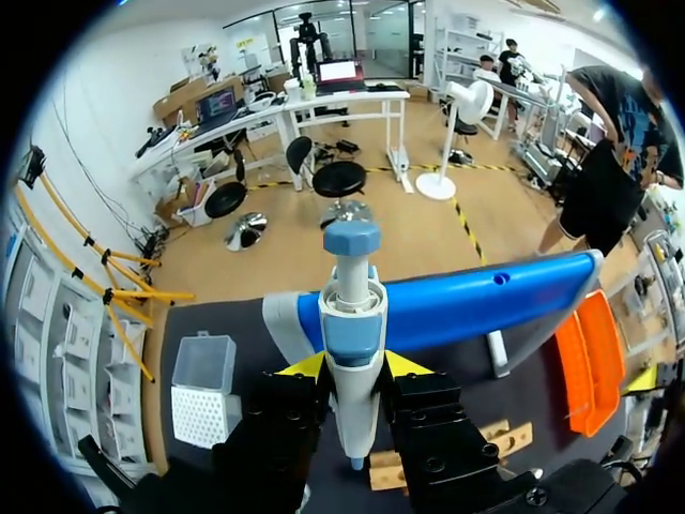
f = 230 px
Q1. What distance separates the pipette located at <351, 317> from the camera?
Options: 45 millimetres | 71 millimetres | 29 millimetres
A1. 71 millimetres

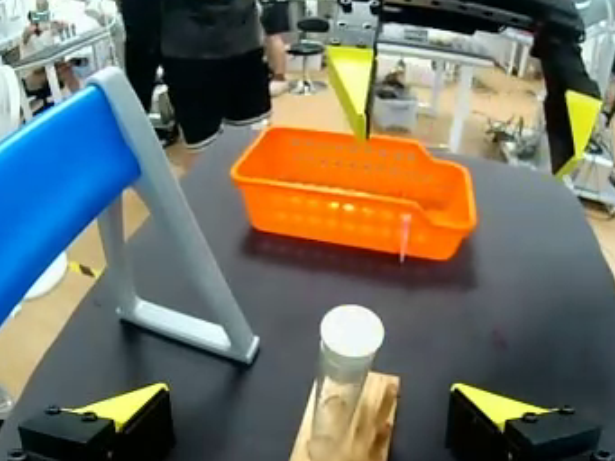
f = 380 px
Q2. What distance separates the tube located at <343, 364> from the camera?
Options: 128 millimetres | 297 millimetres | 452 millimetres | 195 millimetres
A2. 128 millimetres

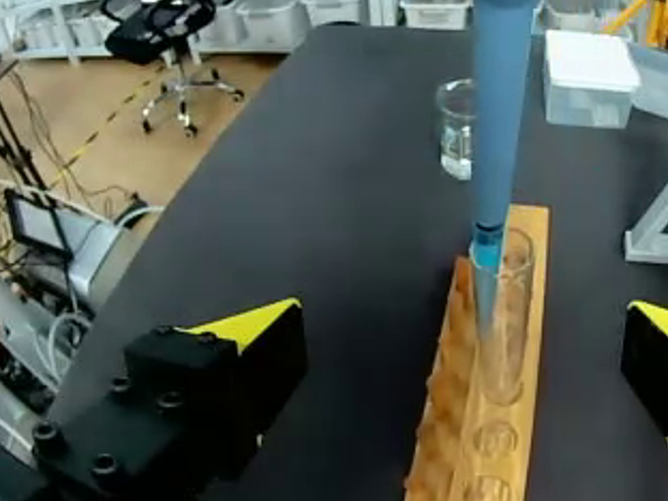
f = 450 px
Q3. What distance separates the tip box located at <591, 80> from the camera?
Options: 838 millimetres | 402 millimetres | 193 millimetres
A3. 402 millimetres

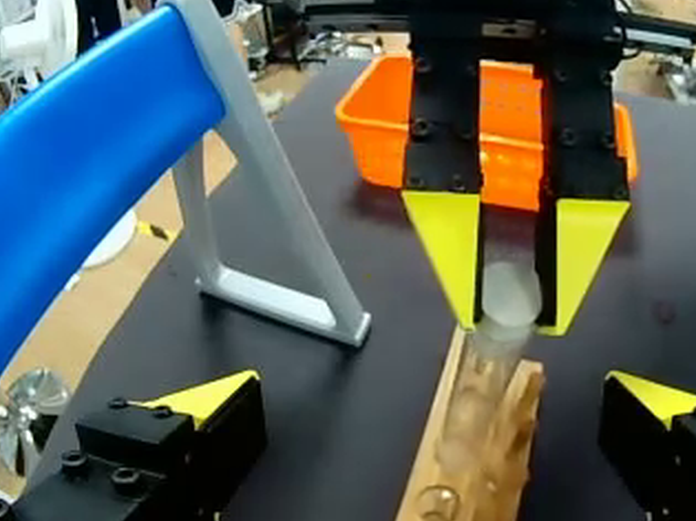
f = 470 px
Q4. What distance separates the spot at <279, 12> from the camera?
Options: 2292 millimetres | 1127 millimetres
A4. 2292 millimetres

